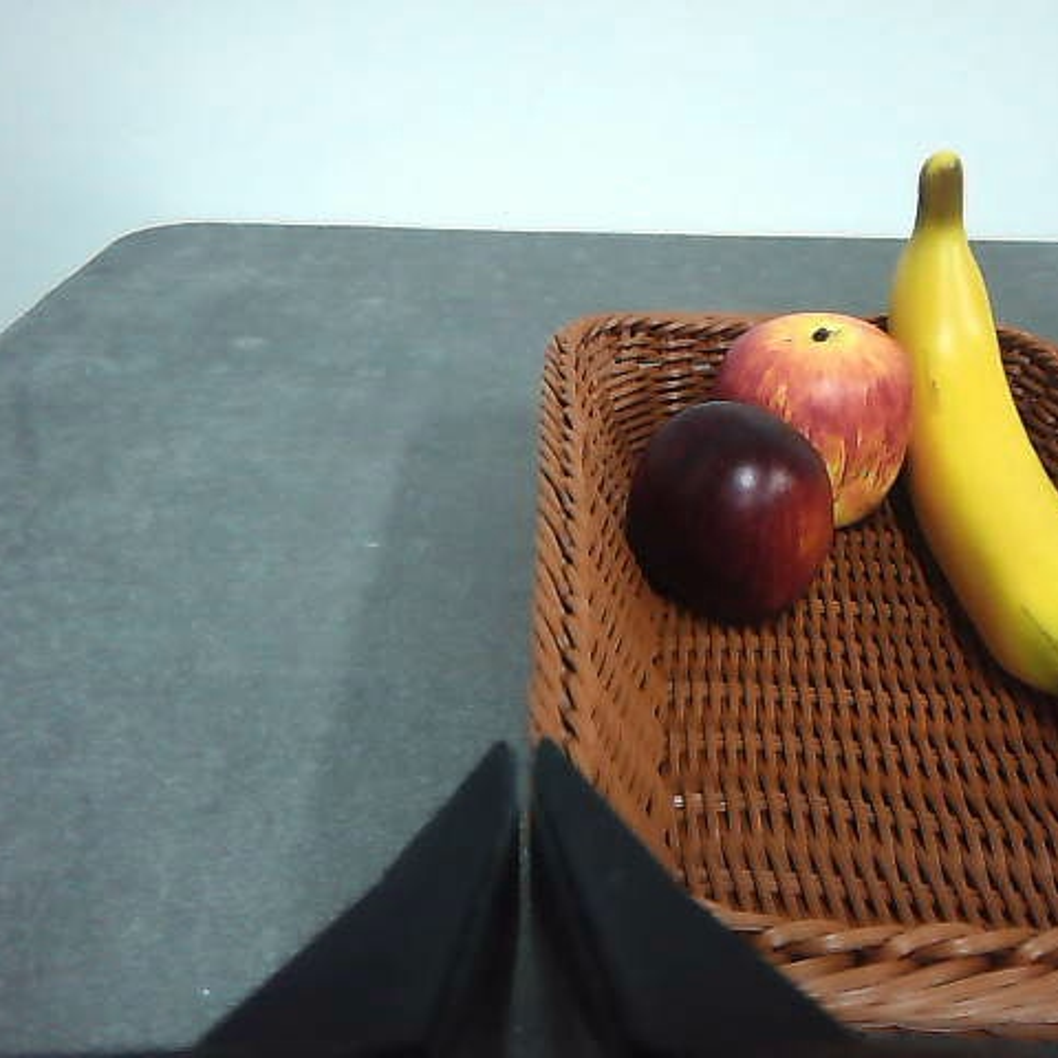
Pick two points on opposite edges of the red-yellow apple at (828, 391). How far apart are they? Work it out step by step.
True size ≈ 6.8 cm
Edges: (767, 323), (898, 469)
Size in pixels = √((898 − 767)² + (469 − 323)²) = 196 px
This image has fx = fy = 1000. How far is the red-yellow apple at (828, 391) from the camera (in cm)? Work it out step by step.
Distance from the camera = focal length × true size / size in pixels = 1000 × 6.8 / 196 = 34.7 cm
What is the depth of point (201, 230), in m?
0.710
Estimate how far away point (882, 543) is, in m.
0.359
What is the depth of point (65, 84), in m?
0.651
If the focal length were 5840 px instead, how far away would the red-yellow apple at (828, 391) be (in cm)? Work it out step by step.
Distance from the camera = focal length × true size / size in pixels = 5840 × 6.8 / 196 = 202.6 cm
